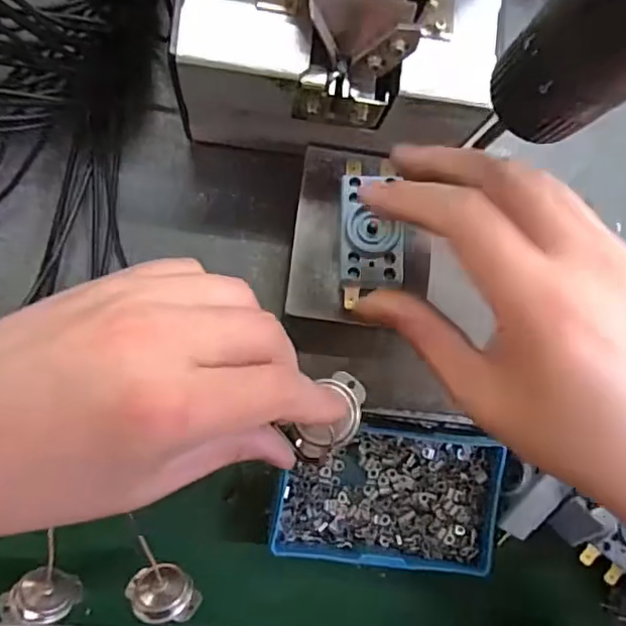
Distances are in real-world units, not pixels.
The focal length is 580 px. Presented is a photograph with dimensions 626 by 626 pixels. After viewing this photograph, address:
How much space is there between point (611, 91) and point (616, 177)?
19.1cm

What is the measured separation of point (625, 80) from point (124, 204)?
0.22 m

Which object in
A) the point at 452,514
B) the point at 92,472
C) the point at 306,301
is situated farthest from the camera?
the point at 452,514

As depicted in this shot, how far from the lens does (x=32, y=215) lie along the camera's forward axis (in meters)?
0.28

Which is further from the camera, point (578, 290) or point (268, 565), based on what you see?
point (268, 565)

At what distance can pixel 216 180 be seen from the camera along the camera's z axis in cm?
29.3

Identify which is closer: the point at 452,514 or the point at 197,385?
the point at 197,385

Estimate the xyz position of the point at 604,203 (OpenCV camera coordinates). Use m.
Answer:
(0.159, -0.060, 0.318)

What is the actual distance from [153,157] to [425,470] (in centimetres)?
21.6

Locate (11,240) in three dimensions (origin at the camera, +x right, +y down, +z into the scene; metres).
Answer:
(-0.143, -0.034, 0.279)

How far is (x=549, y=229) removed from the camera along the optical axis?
0.19 m

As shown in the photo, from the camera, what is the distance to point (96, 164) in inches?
11.04

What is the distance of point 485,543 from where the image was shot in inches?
11.95

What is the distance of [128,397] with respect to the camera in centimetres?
16.4

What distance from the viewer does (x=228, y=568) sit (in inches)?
12.22

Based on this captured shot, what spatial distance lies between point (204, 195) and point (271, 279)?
0.05 m

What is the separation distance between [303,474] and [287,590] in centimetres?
7.0

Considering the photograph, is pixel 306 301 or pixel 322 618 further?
pixel 322 618

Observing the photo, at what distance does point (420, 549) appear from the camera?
0.31 meters

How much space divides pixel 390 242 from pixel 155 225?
0.12 m

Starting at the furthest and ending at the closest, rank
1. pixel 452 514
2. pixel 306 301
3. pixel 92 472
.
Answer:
pixel 452 514 > pixel 306 301 > pixel 92 472

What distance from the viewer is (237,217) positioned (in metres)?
0.29

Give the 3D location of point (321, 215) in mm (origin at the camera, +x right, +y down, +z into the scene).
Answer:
(4, -46, 273)
